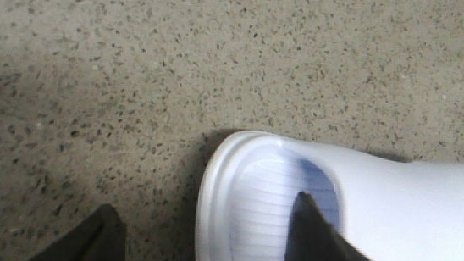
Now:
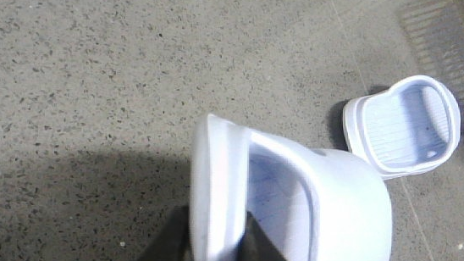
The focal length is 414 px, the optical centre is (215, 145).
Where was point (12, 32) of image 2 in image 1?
[317, 80]
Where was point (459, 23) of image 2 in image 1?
out of view
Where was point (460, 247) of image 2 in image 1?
out of view
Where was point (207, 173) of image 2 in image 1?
moved
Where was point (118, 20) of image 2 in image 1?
[408, 75]
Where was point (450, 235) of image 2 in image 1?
out of view
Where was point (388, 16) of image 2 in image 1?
out of view
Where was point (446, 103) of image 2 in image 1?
out of view
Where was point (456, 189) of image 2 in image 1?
out of view
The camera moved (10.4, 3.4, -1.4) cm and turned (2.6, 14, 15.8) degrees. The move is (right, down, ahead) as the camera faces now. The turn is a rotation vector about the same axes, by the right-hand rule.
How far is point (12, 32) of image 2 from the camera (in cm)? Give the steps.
Match in image 1: (317, 80)
Lens distortion: small
Without the rotation = (317, 80) rotated by (-2.6, -14, -15.8) degrees = (197, 89)
Shift in x = 197 − 12 = 185 px
Pixels from centre = 197 − 215 = -18 px
Depth = (focal length × move right − pixels from centre × move ahead) ÷ shift = (414 × 10.4 − (-18) × (-1.4)) ÷ 185 = (4305.6 − 25.2) ÷ 185 = 4280.4 ÷ 185 = 23.1 cm
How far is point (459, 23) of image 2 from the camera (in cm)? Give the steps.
Match in image 1: out of view, so can't triangulate
Estimated depth ≈ 76.5 cm
